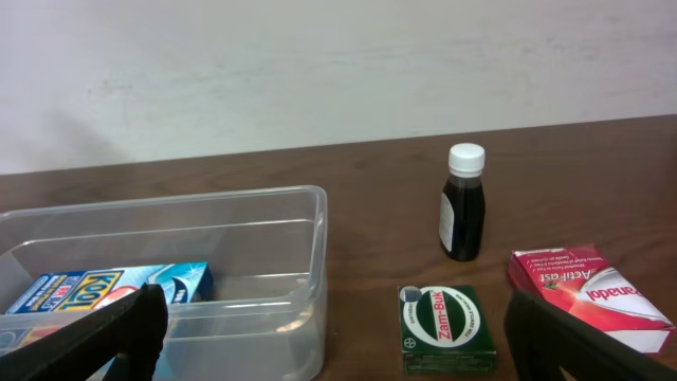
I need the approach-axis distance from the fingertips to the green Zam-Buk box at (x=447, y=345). Roughly 0.100 m.
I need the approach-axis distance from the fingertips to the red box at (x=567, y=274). Roughly 0.145 m.
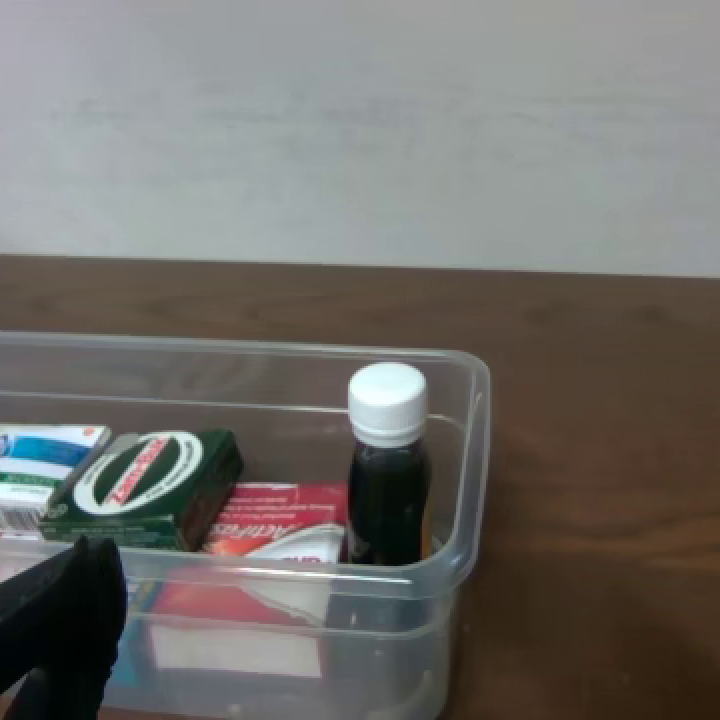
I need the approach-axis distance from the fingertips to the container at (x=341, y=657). Roughly 0.088 m.
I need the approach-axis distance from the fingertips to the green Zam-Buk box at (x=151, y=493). Roughly 0.152 m.
